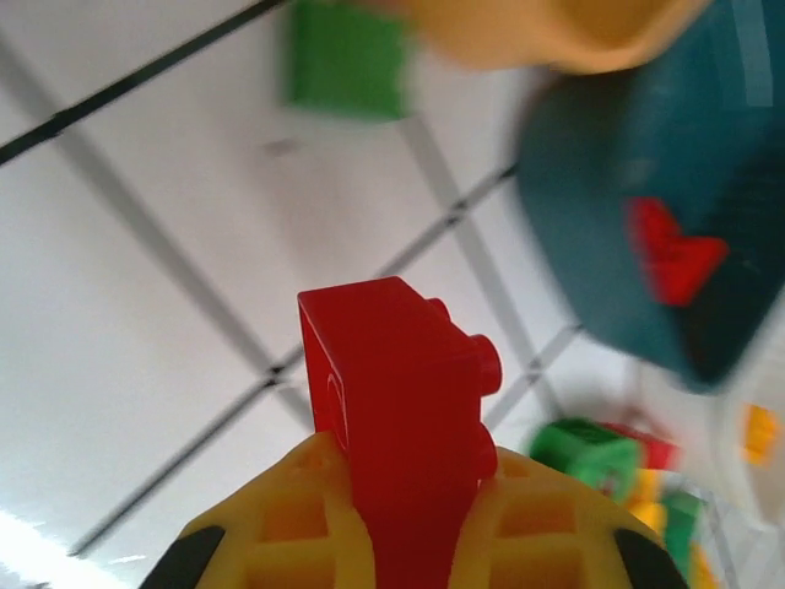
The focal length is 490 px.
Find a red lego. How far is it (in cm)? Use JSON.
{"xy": [399, 379], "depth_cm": 6.6}
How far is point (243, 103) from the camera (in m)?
0.15
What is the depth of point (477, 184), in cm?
21.0
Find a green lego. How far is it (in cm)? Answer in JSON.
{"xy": [347, 55], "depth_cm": 15.2}
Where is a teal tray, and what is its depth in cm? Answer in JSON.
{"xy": [682, 129], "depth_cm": 28.4}
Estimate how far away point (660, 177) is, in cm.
28.1
